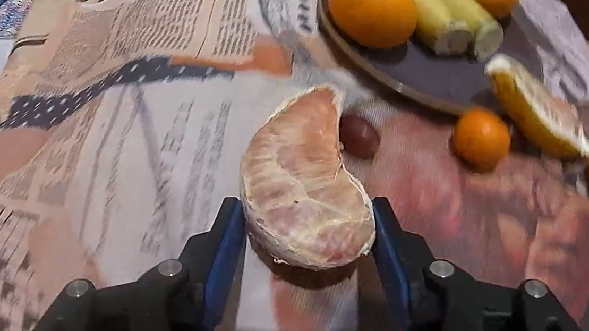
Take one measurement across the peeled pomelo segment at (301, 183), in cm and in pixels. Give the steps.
True size ≈ 3.7 cm
Endpoints: (242, 200), (347, 171)
Size in the image = sqrt((347 - 242)^2 + (200 - 171)^2) = 109 px
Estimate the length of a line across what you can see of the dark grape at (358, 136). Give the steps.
True size ≈ 2.1 cm
Endpoints: (354, 157), (363, 117)
Size in the image = sqrt((363 - 354)^2 + (157 - 117)^2) = 41 px
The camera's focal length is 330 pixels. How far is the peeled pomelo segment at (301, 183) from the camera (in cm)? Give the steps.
Distance = focal length * true size / size in the image = 330 * 3.7 / 109 = 11.2 cm
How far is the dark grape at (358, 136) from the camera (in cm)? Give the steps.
Distance = focal length * true size / size in the image = 330 * 2.1 / 41 = 16.9 cm
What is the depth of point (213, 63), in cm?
19.3
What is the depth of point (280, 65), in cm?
20.2
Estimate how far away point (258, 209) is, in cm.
10.3
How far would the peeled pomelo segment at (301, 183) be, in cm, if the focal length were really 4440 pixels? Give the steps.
Distance = focal length * true size / size in the image = 4440 * 3.7 / 109 = 150.7 cm
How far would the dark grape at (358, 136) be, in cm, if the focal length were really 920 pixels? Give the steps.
Distance = focal length * true size / size in the image = 920 * 2.1 / 41 = 47.1 cm
